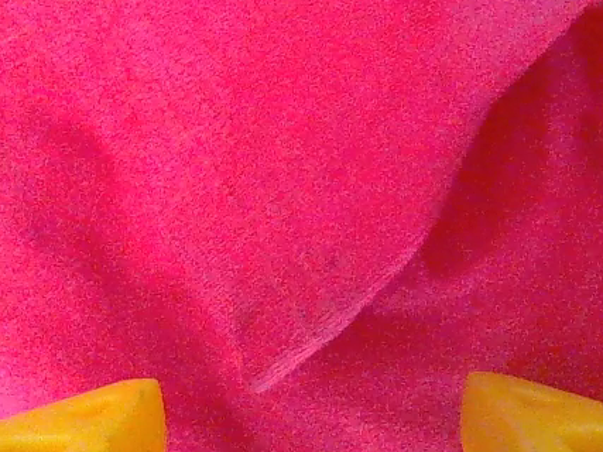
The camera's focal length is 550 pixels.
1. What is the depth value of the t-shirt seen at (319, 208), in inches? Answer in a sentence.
In camera coordinates, the t-shirt seen at (319, 208) has a depth of 4.3 inches.
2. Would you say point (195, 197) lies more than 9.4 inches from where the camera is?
No
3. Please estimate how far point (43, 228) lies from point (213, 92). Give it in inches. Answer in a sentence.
The real-world distance between point (43, 228) and point (213, 92) is approximately 2.0 inches.
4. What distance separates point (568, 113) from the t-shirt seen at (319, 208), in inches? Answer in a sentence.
Measured point to point, point (568, 113) and the t-shirt seen at (319, 208) are 2.0 inches apart.
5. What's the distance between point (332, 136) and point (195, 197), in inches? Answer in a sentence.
The Euclidean distance from point (332, 136) to point (195, 197) measures 1.2 inches.
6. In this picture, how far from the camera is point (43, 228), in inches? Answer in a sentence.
Point (43, 228) appears at a camera distance of 5.0 inches.
